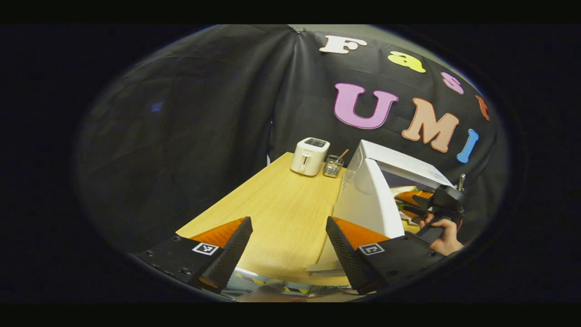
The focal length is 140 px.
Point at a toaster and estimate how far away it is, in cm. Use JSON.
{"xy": [311, 149], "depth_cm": 59.1}
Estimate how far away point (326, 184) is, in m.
0.636
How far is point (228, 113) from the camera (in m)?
0.525
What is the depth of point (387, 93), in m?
0.515
